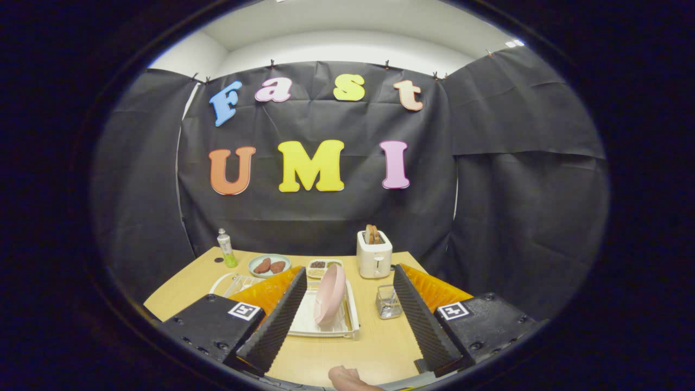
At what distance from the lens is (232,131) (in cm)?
76.9

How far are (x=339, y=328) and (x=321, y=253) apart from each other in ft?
2.047

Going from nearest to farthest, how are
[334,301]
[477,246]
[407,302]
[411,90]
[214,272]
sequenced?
[407,302], [334,301], [214,272], [477,246], [411,90]

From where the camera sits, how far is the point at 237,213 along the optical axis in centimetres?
84.0

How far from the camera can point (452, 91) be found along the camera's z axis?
31.89 inches

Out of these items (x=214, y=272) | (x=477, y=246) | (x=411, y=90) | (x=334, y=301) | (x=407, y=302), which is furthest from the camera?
(x=411, y=90)

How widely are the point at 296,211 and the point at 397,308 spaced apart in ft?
2.377

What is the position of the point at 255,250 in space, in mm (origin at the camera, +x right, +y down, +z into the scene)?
(-577, 342, 886)

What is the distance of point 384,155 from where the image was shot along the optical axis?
930 millimetres

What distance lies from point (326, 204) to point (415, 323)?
0.875 metres

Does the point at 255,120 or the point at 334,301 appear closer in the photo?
the point at 334,301

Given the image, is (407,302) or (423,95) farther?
(423,95)

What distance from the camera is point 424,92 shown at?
2.929 ft

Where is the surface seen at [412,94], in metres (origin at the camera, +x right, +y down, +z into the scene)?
(0.386, -0.779, 0.881)

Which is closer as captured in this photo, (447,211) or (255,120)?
(255,120)

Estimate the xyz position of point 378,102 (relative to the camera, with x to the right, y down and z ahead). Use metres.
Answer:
(0.153, -0.669, 0.884)

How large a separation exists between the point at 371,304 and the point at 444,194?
0.834 meters

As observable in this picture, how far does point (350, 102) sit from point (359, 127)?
19.9 centimetres

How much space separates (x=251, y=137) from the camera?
2.633ft

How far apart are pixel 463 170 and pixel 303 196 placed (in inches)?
37.95

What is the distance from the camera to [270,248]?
35.57 inches

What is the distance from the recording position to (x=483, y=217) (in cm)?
74.8

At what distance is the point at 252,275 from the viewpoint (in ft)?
1.877
